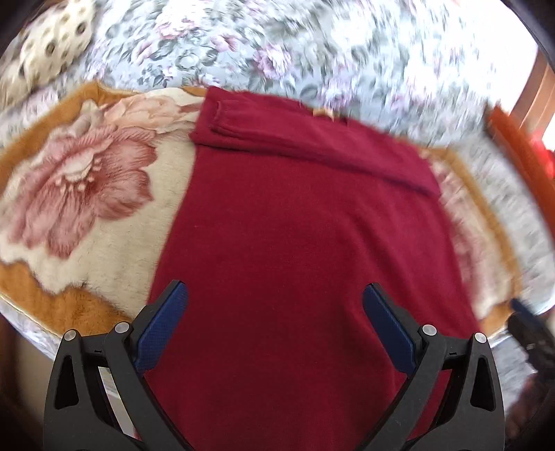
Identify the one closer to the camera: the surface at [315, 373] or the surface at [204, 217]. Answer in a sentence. The surface at [315, 373] is in front.
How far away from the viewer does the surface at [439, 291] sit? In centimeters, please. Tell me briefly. Looks like 17 cm.
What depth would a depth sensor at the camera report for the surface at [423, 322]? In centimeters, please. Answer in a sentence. That's 15 cm.
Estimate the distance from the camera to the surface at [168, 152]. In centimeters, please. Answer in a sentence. I'd estimate 22 cm.
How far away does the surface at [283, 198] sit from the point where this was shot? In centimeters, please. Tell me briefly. 20 cm or so.
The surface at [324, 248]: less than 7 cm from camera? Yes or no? No
